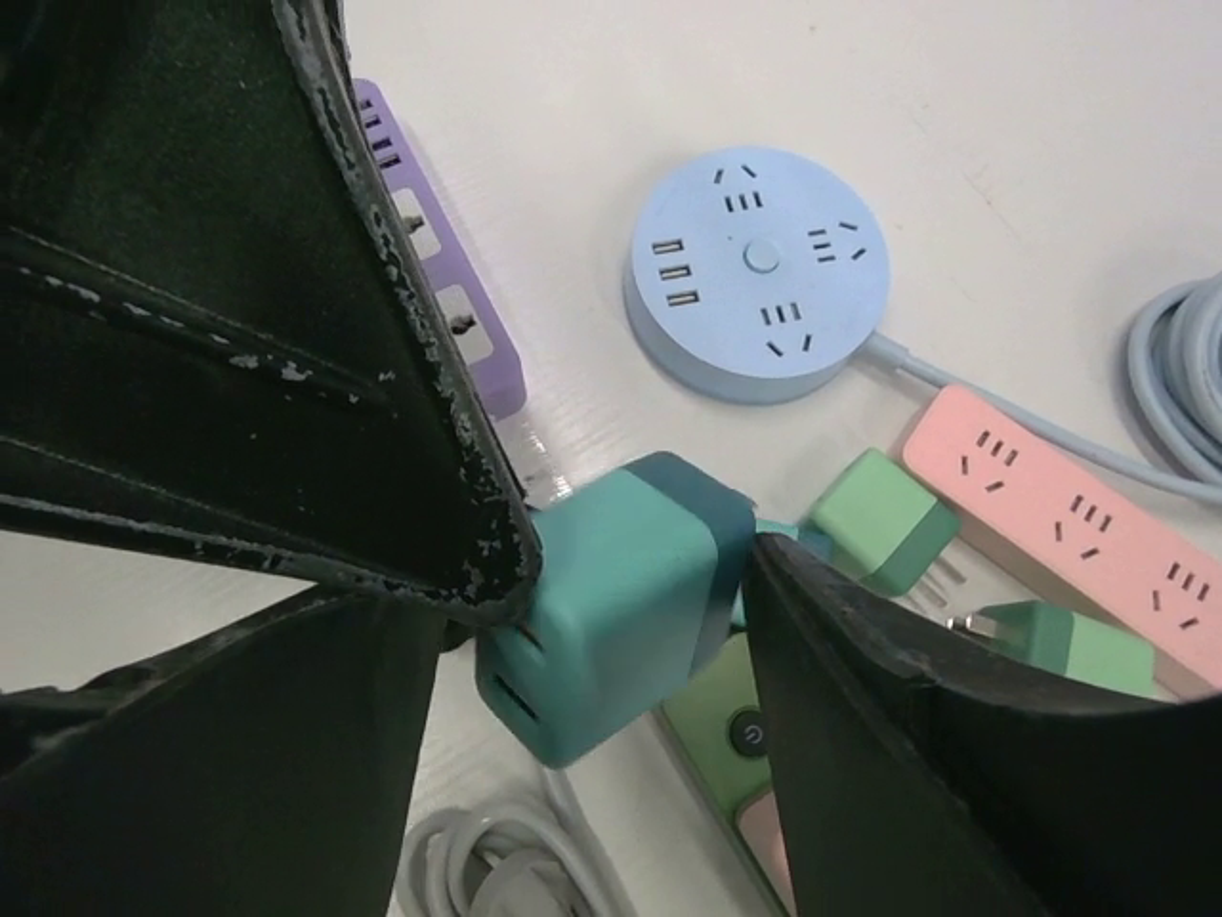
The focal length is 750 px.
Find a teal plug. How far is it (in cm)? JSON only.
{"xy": [611, 602], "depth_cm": 10.9}
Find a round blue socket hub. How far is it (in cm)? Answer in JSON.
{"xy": [760, 277], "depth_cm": 30.2}
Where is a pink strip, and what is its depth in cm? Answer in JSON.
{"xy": [1079, 507], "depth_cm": 28.2}
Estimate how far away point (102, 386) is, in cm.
7.7
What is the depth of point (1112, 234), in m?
0.35
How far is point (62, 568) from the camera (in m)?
0.28
